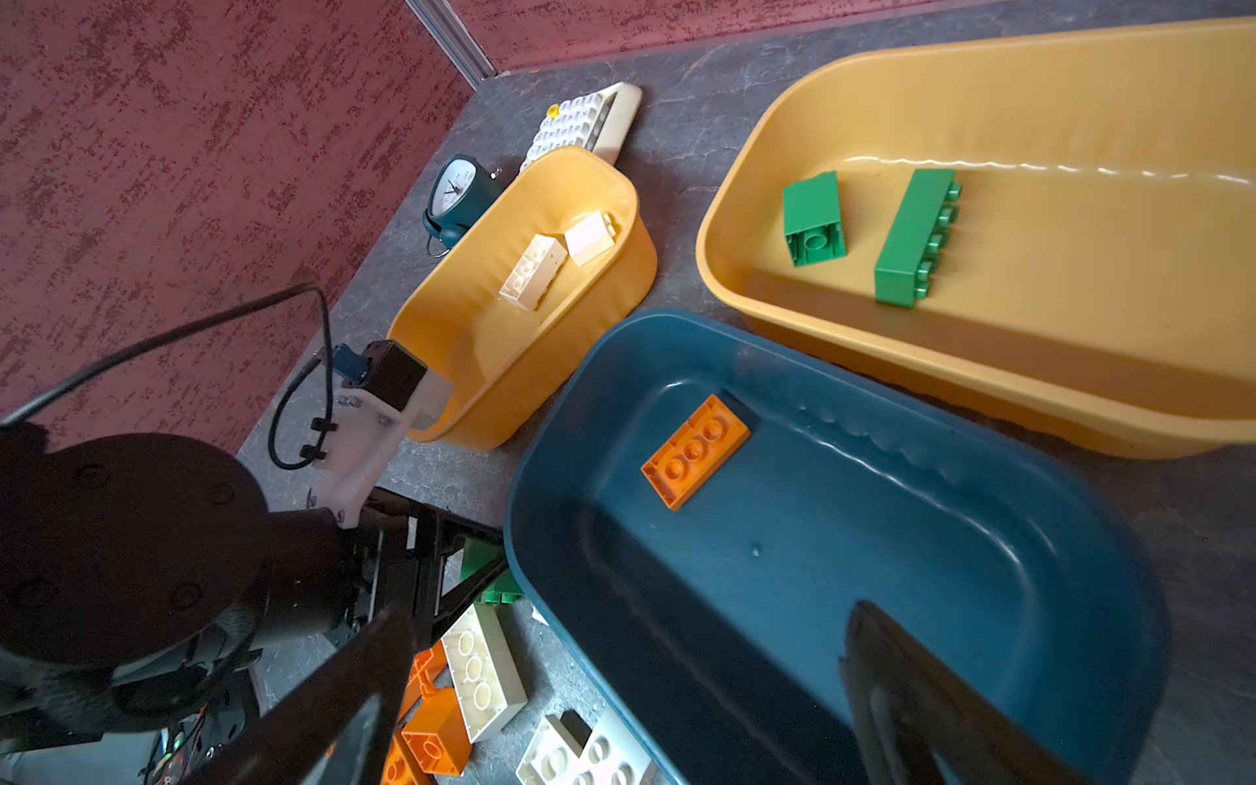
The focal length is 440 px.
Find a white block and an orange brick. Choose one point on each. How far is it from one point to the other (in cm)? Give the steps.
White block: at (481, 666), depth: about 27.2 cm
Orange brick: at (713, 432), depth: about 26.8 cm
Offset across the image: about 19.7 cm
Depth offset = 27.2 - 26.8 = 0.4 cm
Total distance = sqrt(offset across the image^2 + depth offset^2) = sqrt(19.7^2 + 0.4^2) = 19.7 cm
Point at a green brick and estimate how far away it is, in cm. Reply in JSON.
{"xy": [926, 216], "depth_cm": 23.1}
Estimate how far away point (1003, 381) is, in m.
0.162
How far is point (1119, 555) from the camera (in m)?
0.133
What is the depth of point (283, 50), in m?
0.564
